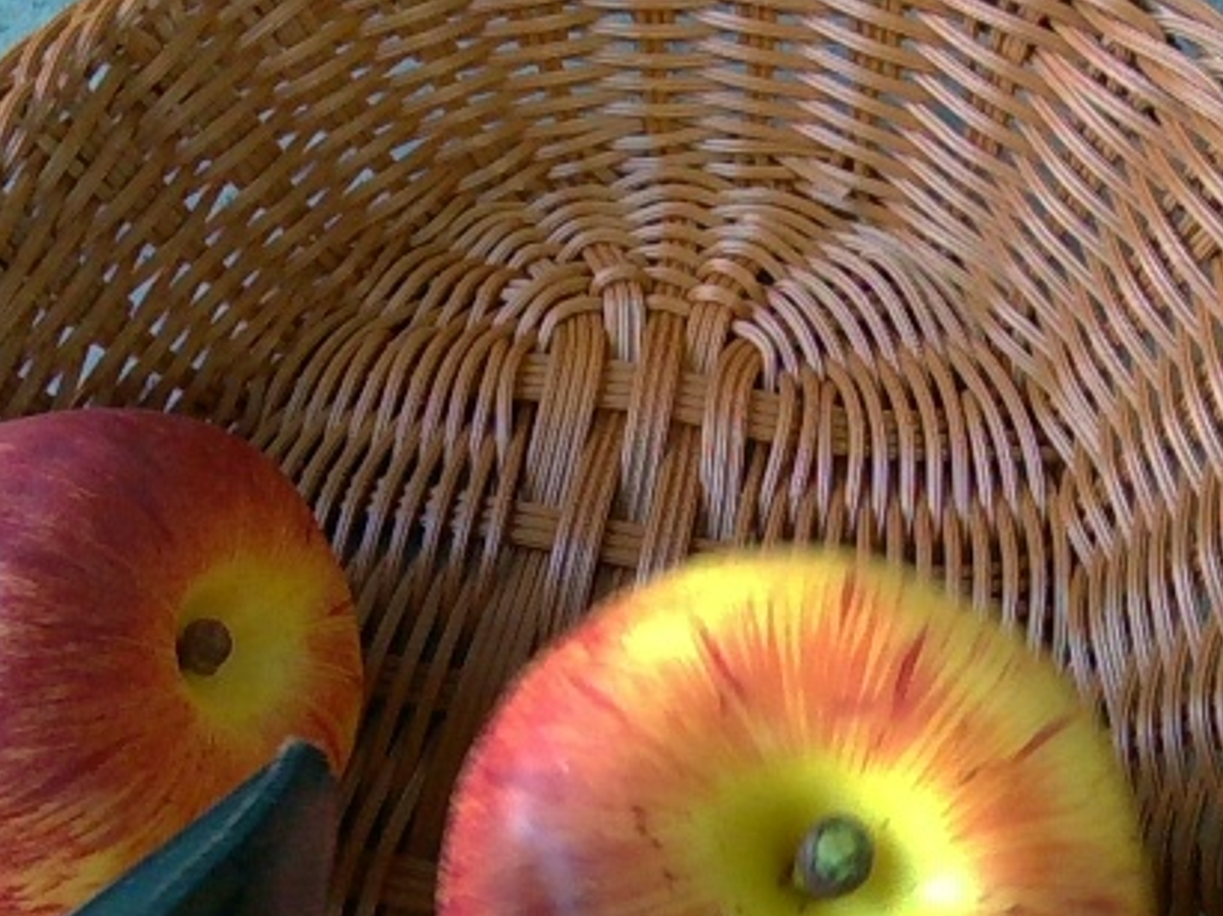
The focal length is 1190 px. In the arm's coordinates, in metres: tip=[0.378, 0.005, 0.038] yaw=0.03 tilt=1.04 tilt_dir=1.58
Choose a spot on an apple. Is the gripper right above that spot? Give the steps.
Apple: pixel (795, 899)
Spot straight below the gripper: (774, 817)
Gap right in the picture: about 0.002 m
Gap up in the picture: about -0.007 m
Picture right, in the arm's axes = (cos(yaw), sin(yaw)) = (cos(0.03), sin(0.03)) = (1.000, 0.030)
Picture up, in the arm's axes = (-sin(yaw), cos(yaw)) = (-0.030, 1.000)
Move = gap right * picture right + gap up * picture up = 0.002 * (1.000, 0.030) + (-0.007) * (-0.030, 1.000) = (0.002, -0.007) m
New position = tip + move = (0.378, 0.005) + (0.002, -0.007) = (0.380, -0.002) m
Length of the move = sqrt(0.002^2 + (-0.007)^2) = 0.007 m
Lined up (within 0.02 m)? 0.007 < 0.02, so yes
